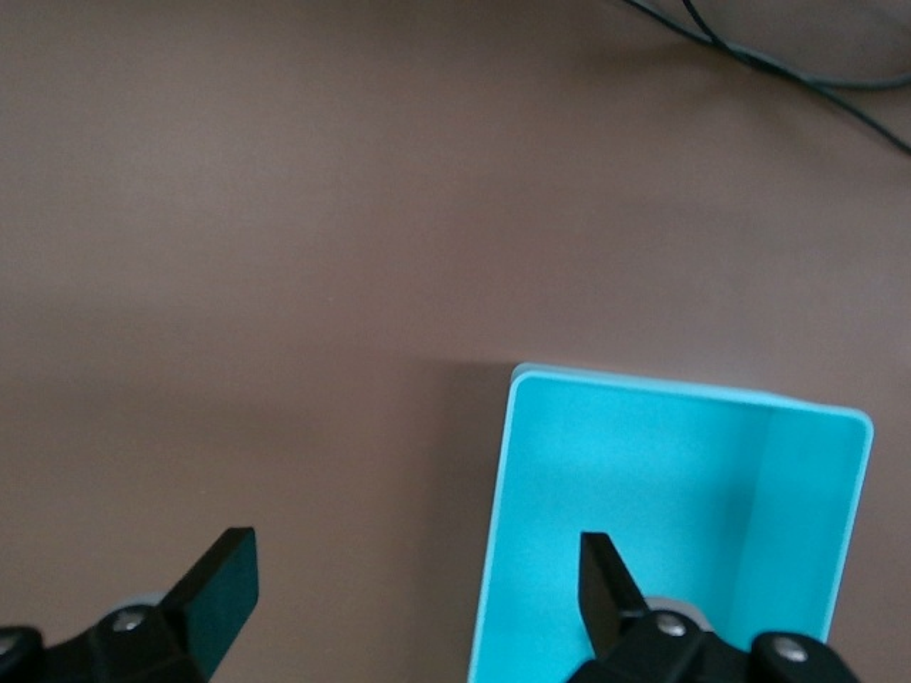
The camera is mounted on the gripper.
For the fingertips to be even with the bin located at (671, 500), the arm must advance 0.288 metres.
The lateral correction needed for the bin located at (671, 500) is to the right.
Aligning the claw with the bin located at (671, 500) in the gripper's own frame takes 0.193 metres right and 0.107 metres down.
